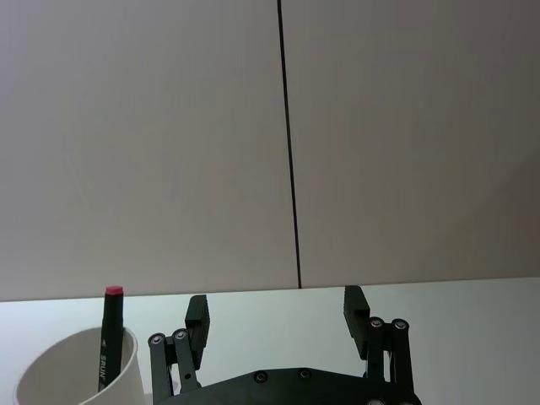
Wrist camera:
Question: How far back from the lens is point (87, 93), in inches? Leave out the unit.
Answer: 16.3

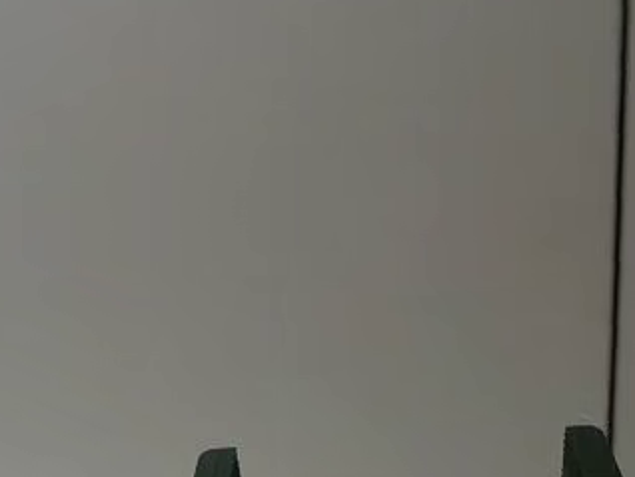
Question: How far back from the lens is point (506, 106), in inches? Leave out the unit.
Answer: 14.8

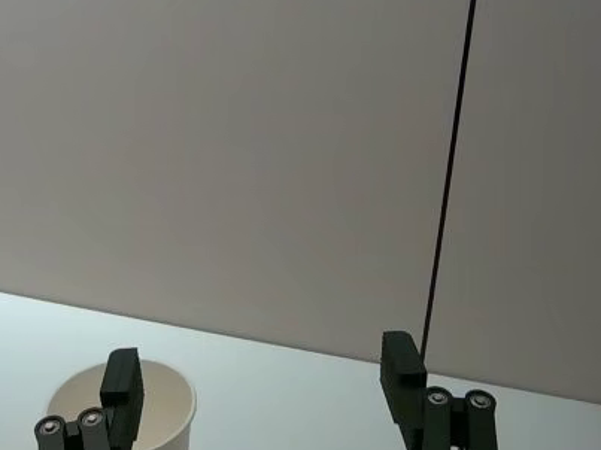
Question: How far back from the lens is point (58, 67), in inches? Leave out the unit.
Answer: 20.8

